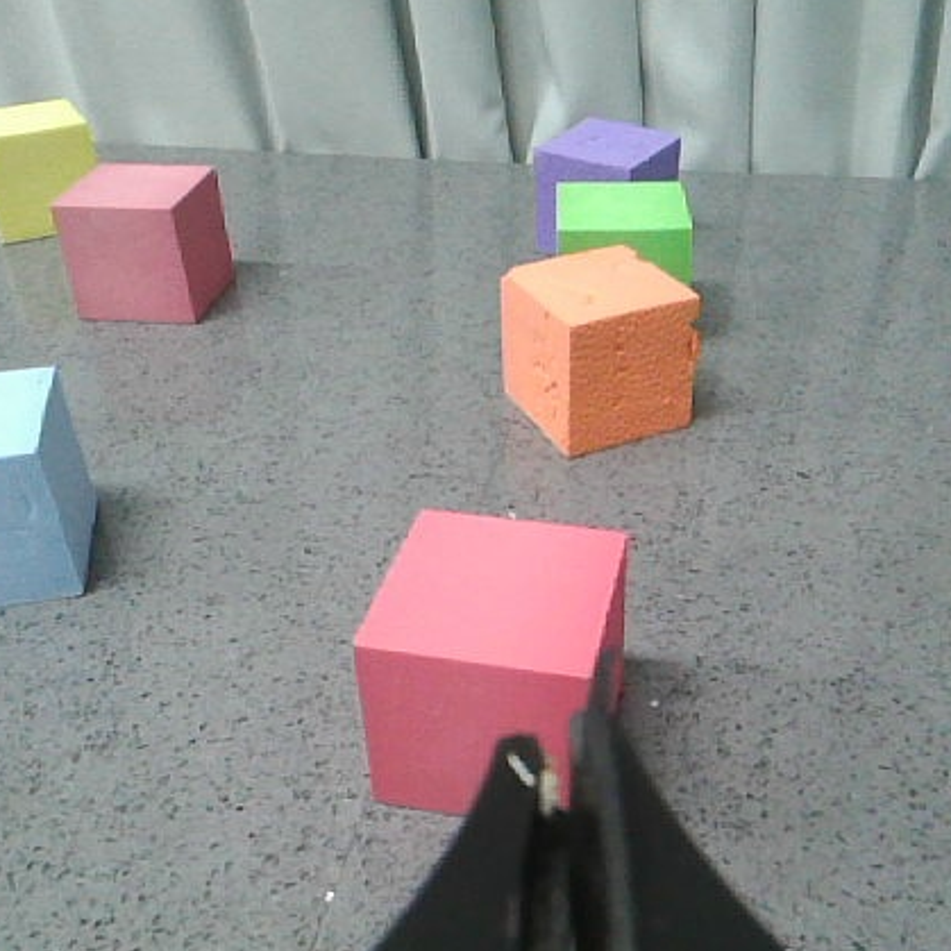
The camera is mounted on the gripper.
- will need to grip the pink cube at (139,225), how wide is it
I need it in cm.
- about 8.1 cm
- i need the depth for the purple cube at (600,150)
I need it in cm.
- about 59.5 cm
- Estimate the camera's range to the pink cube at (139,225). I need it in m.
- about 0.536 m
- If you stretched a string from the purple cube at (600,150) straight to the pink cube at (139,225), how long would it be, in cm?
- about 23.7 cm
